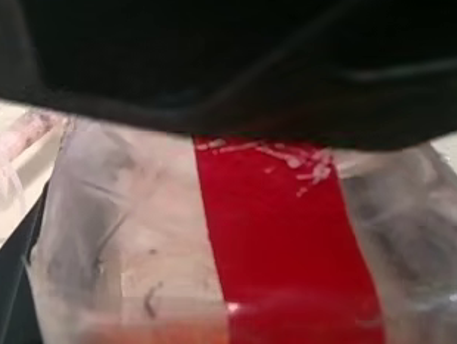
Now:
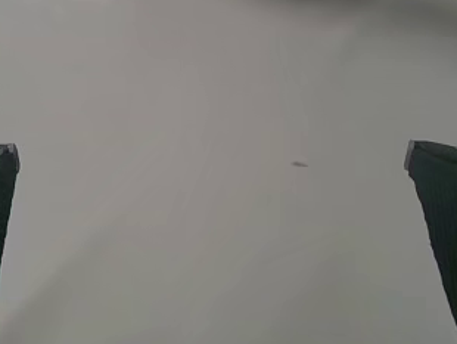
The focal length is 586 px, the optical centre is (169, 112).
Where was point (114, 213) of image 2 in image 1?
out of view
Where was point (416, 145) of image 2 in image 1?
on the gripper
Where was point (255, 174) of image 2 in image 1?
out of view
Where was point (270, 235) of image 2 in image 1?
out of view
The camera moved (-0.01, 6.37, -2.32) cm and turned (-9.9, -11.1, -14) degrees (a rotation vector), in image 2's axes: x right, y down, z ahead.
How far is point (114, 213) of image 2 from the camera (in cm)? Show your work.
Same point in image 1: out of view, so can't triangulate
Estimated depth ≈ 19.6 cm
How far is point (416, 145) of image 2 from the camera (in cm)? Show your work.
Same point in image 1: it moves with the camera, so can't triangulate
Estimated depth ≈ 9.7 cm
